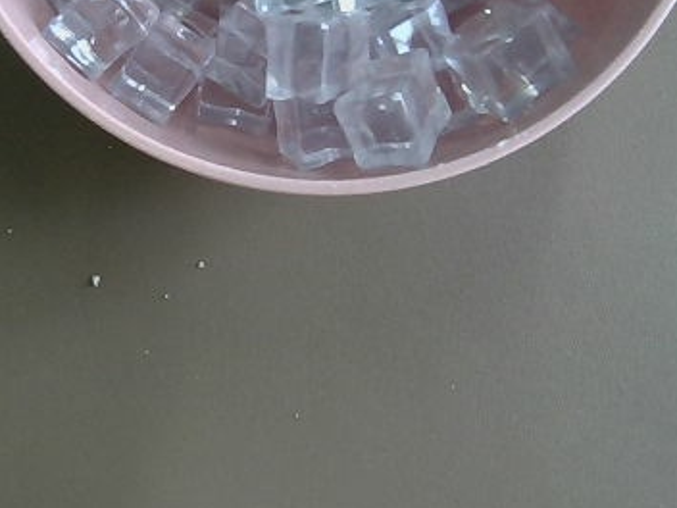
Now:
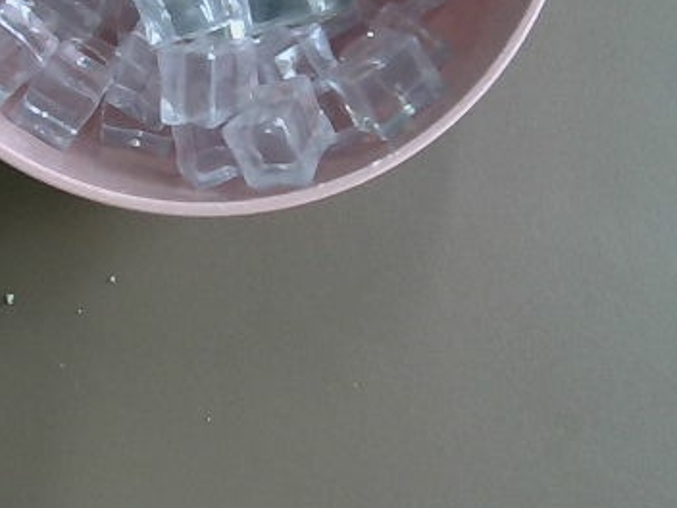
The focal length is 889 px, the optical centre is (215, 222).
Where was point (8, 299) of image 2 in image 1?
[94, 281]
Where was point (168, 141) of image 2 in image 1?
[267, 121]
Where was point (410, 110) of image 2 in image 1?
[533, 91]
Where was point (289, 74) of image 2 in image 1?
[404, 49]
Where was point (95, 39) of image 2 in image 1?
[194, 12]
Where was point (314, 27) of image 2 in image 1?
[431, 1]
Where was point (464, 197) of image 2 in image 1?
[575, 191]
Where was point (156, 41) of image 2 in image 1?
[264, 10]
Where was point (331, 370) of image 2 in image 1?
[427, 369]
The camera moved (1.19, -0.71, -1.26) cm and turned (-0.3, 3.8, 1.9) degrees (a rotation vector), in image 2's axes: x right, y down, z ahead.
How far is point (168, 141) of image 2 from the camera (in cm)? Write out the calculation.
In image 1: (267, 121)
Lens distortion: small
With the camera's turn undone = (267, 121) rotated by (0.3, -3.8, -1.9) degrees = (205, 116)
Shift in x = 205 - 168 = 37 px
Pixels from centre = 205 - 215 = -10 px
Depth = (focal length * move right - pixels from centre * move ahead) / shift = (889 * 1.19 - (-10) * (-1.26)) / 37 = (1057.91 - 12.6) / 37 = 1045.31 / 37 = 28.3 cm
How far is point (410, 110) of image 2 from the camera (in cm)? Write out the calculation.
In image 1: (533, 91)
Lens distortion: small
With the camera's turn undone = (533, 91) rotated by (0.3, -3.8, -1.9) degrees = (464, 80)
Shift in x = 464 - 410 = 54 px
Pixels from centre = 464 - 215 = 249 px
Depth = (focal length * move right - pixels from centre * move ahead) / shift = (889 * 1.19 - 249 * (-1.26)) / 54 = (1057.91 - (-313.74)) / 54 = 1371.65 / 54 = 25.4 cm
